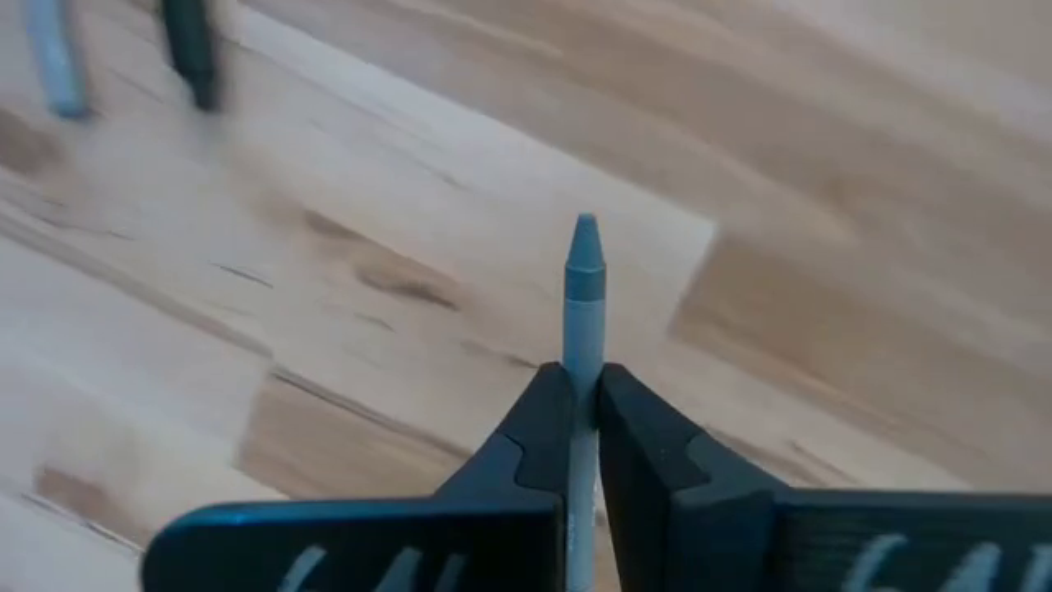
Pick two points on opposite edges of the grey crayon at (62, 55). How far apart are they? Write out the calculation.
True size ≈ 1.2 cm
Endpoints: (37, 62), (77, 52)
Apparent size = √((77 − 37)² + (62 − 52)²) = 41 px
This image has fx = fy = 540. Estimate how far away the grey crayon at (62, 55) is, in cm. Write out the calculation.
Depth = focal length × true size ÷ apparent size = 540 × 1.2 ÷ 41 = 15.8 cm
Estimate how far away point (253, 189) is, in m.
0.154
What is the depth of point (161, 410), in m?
0.170
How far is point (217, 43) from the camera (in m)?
0.149
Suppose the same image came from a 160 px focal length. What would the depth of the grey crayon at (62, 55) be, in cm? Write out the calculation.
Depth = focal length × true size ÷ apparent size = 160 × 1.2 ÷ 41 = 4.7 cm
